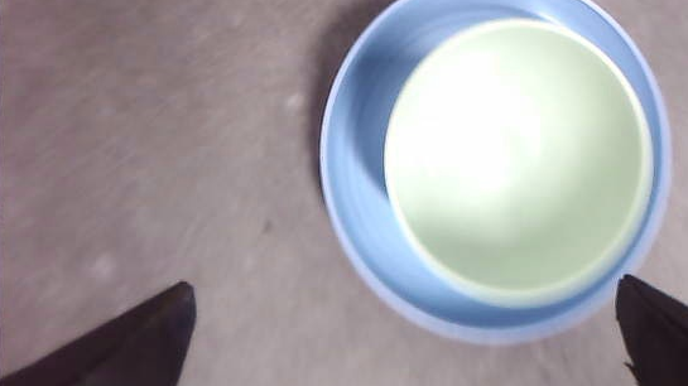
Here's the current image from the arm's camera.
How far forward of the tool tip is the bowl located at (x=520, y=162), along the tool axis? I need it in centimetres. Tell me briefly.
Roughly 20.8 centimeters ahead of the tips.
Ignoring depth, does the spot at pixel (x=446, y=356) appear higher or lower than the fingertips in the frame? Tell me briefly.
The spot at pixel (x=446, y=356) is lower in the frame.
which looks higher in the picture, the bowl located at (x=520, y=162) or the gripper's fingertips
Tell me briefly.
In the picture, the bowl located at (x=520, y=162) appears higher than the gripper's fingertips.
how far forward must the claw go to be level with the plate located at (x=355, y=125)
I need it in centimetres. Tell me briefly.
Approximately 18.6 centimeters.
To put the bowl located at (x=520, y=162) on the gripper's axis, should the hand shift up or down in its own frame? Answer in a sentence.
The gripper should go down.
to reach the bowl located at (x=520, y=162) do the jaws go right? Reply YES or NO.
YES
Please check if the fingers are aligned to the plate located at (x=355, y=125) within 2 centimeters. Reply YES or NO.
NO
